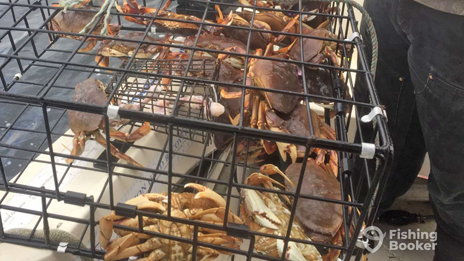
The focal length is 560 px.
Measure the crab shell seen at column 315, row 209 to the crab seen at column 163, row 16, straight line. Roughly 463 mm.
